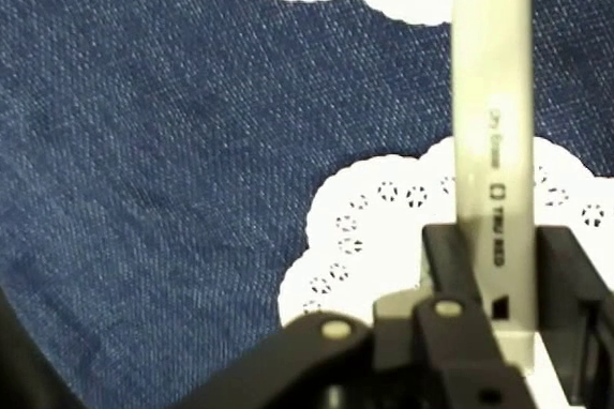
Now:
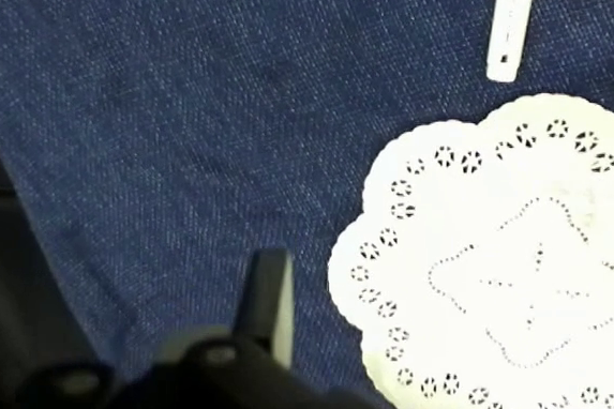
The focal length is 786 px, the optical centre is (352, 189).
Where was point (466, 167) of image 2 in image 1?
[411, 202]
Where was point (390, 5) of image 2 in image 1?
[314, 36]
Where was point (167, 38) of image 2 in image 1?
[87, 73]
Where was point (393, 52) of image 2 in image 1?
[323, 85]
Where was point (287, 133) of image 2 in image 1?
[223, 167]
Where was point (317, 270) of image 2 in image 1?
[272, 300]
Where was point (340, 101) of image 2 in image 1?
[273, 135]
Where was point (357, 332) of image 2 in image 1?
hidden
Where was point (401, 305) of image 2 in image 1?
hidden
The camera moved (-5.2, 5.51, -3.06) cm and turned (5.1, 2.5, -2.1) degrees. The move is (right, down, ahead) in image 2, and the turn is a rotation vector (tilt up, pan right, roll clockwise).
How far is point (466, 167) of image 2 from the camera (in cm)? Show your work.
Same point in image 1: (411, 202)
Lens distortion: small
Corrected for the turn = (411, 202) rotated by (-5.1, -2.5, 2.1) degrees = (375, 274)
Parallax in y = 274 - 167 = 107 px
Pixels from centre = 274 - 189 = 85 px
Depth = (focal length · move down - pixels from centre · move ahead) / parallax = (786 · 5.51 - 85 · (-3.06)) / 107 = (4330.86 - (-260.1)) / 107 = 4590.96 / 107 = 42.9 cm
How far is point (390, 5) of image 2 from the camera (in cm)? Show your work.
Same point in image 1: (314, 36)
Lens distortion: small
Corrected for the turn = (314, 36) rotated by (-5.1, -2.5, 2.1) degrees = (285, 105)
Parallax in x = 285 - 390 = -105 px
Pixels from centre = 285 - 352 = -67 px
Depth = (focal length · move right - pixels from centre · move ahead) / parallax = (786 · (-5.2) - (-67) · (-3.06)) / (-105) = (-4087.2 - 205.02) / (-105) = -4292.22 / (-105) = 40.9 cm
